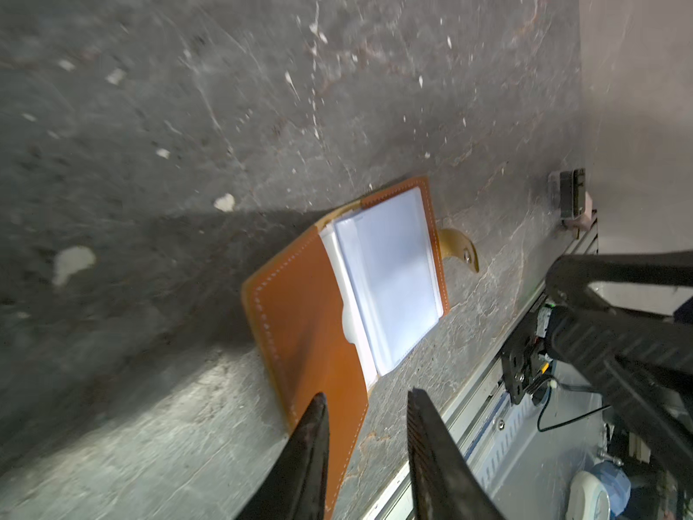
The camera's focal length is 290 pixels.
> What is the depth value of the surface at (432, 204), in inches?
8.5 inches
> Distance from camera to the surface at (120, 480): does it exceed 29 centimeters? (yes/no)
no
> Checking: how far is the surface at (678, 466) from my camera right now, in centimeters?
8.6 centimeters
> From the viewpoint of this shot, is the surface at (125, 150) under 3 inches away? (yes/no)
no
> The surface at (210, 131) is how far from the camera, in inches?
4.9 inches
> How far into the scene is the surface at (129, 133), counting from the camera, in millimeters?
109 millimeters
